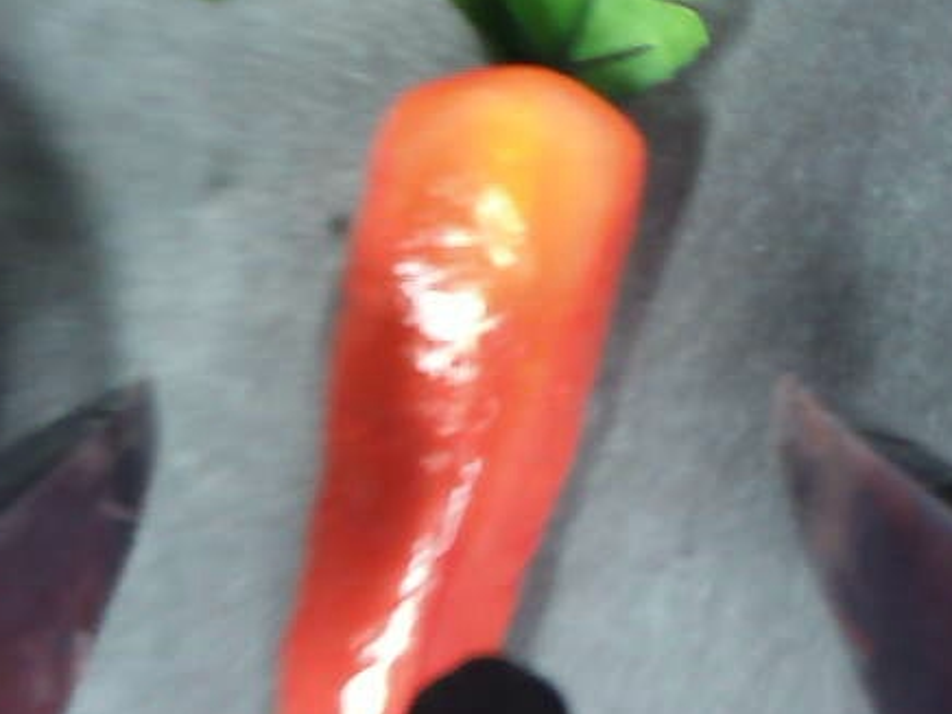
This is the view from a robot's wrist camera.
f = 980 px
Along the camera's viewing axis, the carrot at (x=466, y=352) is thirteen centimetres out.
In its own frame, the gripper should go toward the carrot at (x=466, y=352) by zero centimetres left and one centimetre up.
